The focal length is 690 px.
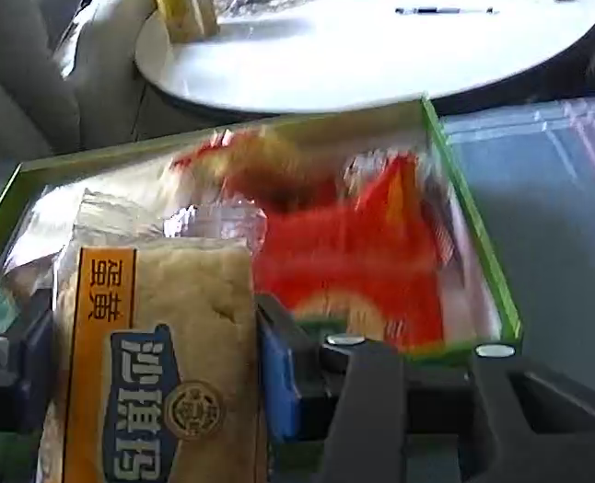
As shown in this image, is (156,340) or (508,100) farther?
(508,100)

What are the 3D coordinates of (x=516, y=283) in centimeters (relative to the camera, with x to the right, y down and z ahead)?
(12.0, 2.5, 36.0)

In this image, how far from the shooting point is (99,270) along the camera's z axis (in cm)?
12.1

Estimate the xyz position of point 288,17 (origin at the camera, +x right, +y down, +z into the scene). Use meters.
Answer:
(-0.007, -0.329, 0.979)

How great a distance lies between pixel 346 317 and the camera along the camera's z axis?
288 millimetres

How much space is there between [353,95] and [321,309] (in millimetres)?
502

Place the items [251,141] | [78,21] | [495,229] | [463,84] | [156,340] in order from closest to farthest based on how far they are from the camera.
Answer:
[156,340] < [251,141] < [495,229] < [463,84] < [78,21]

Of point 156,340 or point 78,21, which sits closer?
point 156,340

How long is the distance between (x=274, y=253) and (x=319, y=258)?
0.066 ft

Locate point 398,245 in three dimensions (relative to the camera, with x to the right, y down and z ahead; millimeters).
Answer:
(47, 2, 318)

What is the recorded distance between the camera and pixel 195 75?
881mm

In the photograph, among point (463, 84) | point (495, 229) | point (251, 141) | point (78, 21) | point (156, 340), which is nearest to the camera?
point (156, 340)

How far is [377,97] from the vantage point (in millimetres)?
749

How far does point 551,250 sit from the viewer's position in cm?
37.2

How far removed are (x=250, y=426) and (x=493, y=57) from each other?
73.4cm

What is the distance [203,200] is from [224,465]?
0.835ft

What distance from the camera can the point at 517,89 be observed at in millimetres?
744

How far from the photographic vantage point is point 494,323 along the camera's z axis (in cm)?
28.4

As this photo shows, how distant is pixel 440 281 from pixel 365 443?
10.50 inches

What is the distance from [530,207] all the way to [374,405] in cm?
35.0

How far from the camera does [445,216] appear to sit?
14.36 inches

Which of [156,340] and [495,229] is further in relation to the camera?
[495,229]

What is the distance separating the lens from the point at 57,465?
109 mm
